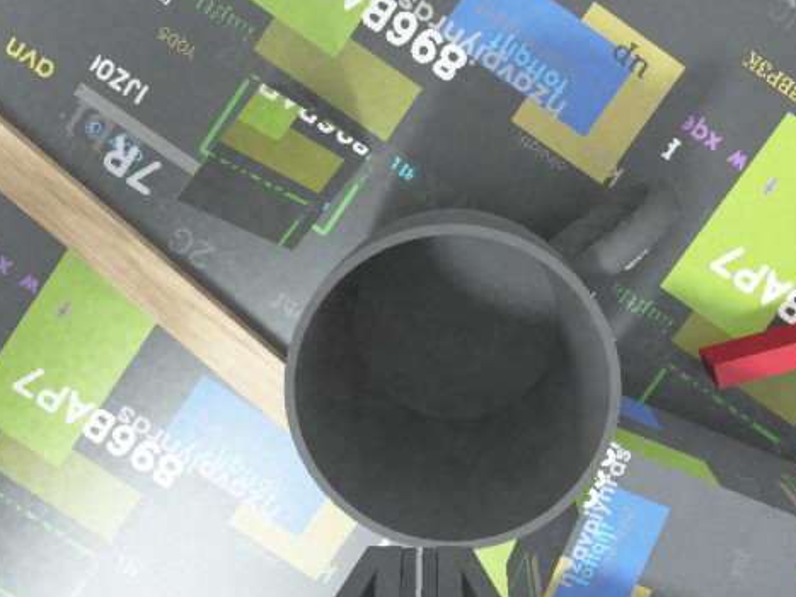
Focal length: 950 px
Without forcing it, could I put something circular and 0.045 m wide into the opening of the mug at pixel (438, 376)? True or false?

True.

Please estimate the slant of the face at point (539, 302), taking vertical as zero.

90 degrees.

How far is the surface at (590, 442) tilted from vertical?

1 degree.

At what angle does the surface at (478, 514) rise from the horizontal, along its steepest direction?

89 degrees.

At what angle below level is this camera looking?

77 degrees.

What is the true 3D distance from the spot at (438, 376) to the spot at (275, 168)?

0.090 m.

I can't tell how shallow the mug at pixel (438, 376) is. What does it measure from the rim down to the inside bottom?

0.075 m.

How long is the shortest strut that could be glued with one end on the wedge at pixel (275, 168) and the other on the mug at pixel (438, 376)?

0.021 m.

